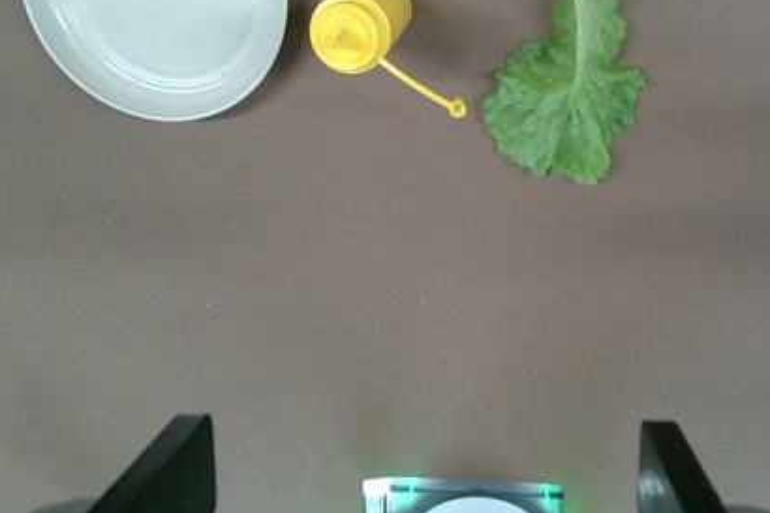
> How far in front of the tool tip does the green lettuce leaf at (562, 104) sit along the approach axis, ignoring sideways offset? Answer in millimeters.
403 millimeters.
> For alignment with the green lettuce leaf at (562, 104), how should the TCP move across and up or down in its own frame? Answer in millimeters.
Right 77 millimeters, up 65 millimeters.
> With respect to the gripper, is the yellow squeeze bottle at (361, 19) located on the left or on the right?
Left.
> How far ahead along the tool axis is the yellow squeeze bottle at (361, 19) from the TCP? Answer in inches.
10.3 inches.
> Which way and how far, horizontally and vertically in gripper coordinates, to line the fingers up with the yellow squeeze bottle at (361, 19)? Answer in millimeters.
Left 54 millimeters, up 116 millimeters.
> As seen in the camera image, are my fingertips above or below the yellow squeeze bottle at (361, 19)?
Below.
